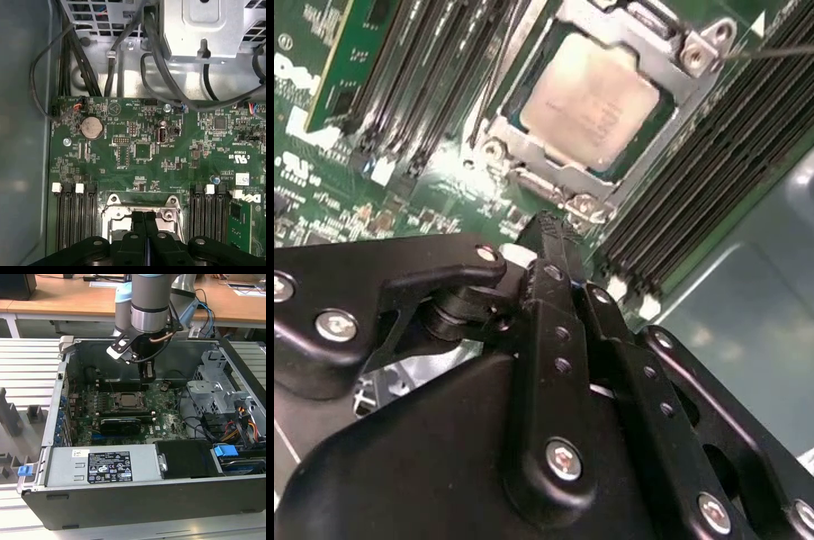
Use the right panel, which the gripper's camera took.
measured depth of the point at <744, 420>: 10.3 centimeters
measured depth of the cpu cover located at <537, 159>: 18.3 centimeters
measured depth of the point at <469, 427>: 6.7 centimeters
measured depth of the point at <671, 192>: 20.0 centimeters
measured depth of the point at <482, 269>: 11.0 centimeters
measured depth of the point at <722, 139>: 18.6 centimeters
